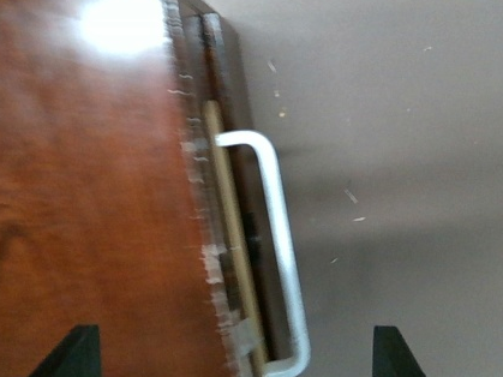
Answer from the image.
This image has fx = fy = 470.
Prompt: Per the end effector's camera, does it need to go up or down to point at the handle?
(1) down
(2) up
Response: 1

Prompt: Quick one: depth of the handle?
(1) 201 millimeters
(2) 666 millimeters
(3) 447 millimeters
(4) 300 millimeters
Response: 4

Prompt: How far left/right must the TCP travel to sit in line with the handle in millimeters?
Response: 17 millimeters to the right

